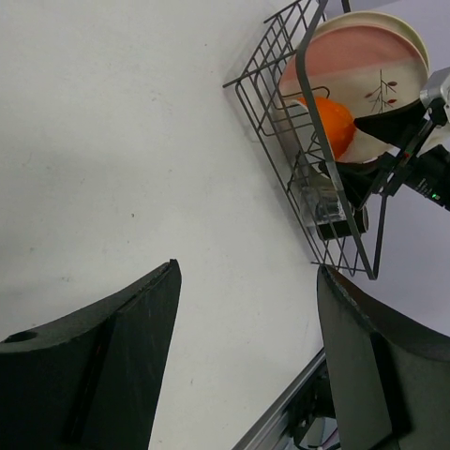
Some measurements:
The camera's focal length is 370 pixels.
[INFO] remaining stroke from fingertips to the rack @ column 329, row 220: 28.5 cm
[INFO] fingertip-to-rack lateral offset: right by 10.5 cm
